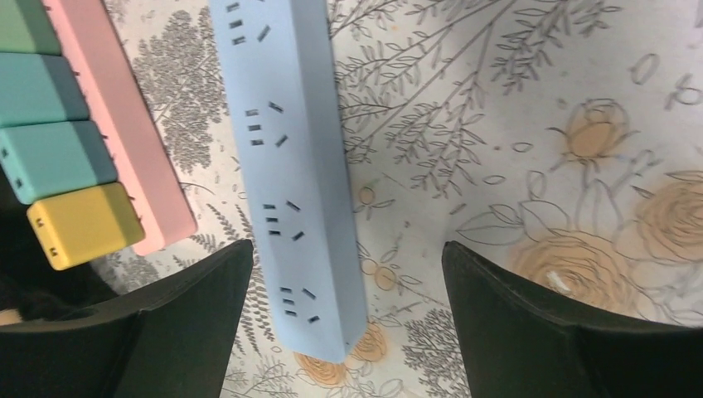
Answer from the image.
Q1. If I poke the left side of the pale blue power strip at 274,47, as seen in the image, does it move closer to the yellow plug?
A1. no

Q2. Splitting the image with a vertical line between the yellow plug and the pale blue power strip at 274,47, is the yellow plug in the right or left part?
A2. left

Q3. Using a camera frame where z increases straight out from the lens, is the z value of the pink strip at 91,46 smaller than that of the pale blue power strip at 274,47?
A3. no

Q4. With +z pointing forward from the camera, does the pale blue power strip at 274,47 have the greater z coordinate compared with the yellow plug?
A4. no

